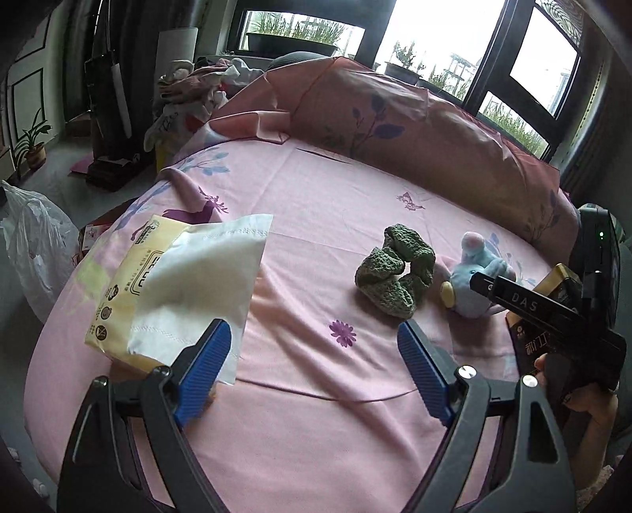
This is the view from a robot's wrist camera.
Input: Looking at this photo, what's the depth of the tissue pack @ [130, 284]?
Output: From where the picture was taken, the tissue pack @ [130, 284] is about 11.4 cm away.
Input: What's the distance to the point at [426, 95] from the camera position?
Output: The range from the camera to the point at [426, 95] is 43.8 cm.
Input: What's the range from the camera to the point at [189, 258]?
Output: The z-distance from the camera to the point at [189, 258] is 13.3 cm.
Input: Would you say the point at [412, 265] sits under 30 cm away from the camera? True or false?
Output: true
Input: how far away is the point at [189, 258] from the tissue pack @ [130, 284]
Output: The straight-line distance between the tissue pack @ [130, 284] and the point at [189, 258] is 4.3 cm.
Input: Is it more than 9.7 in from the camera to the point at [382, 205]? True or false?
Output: true
